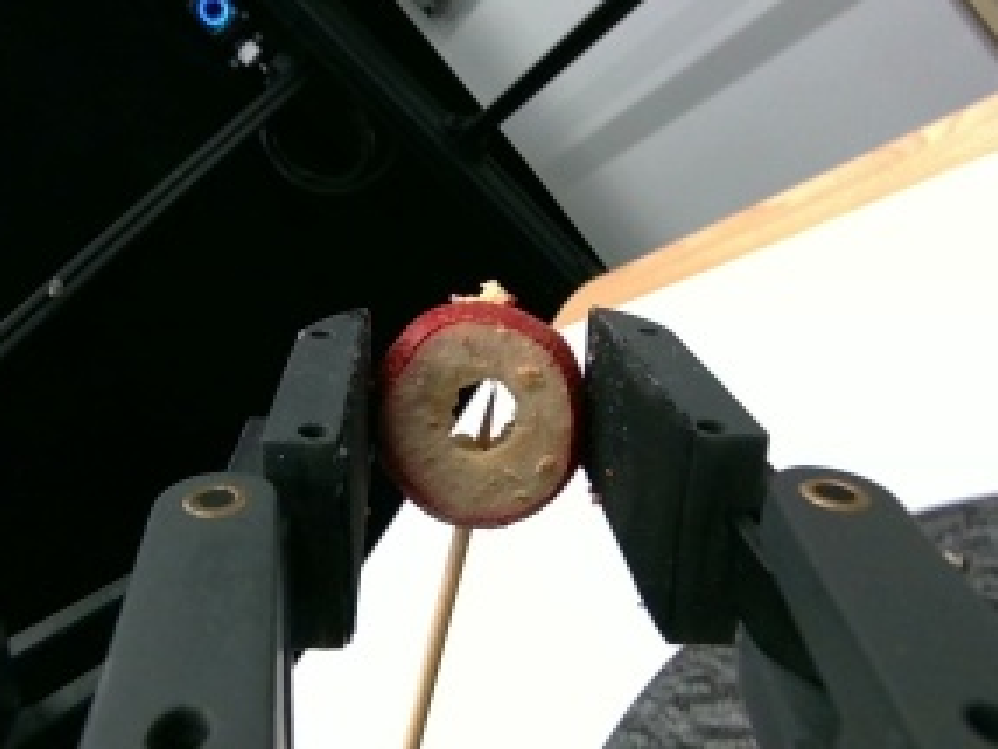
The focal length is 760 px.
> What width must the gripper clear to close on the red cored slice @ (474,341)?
2.5 centimeters
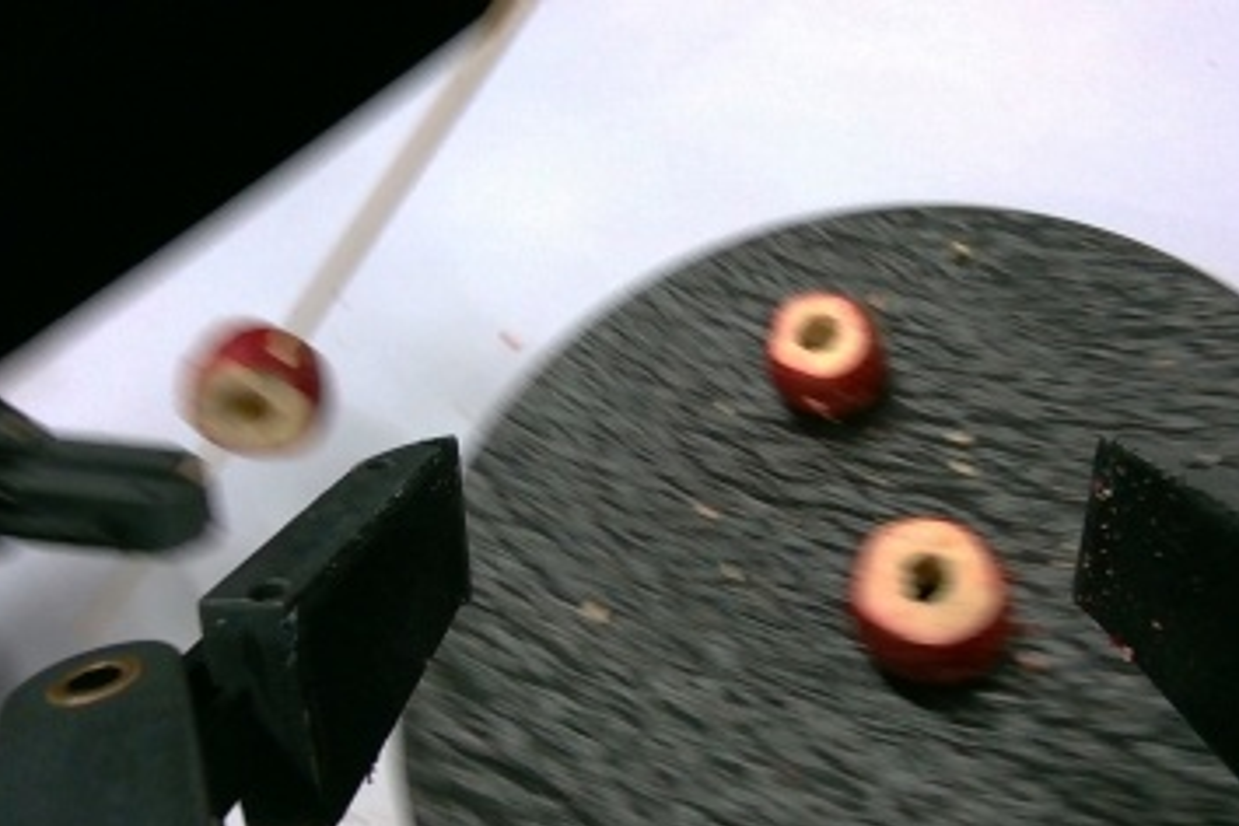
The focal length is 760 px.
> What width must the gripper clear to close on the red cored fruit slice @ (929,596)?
2.9 centimeters
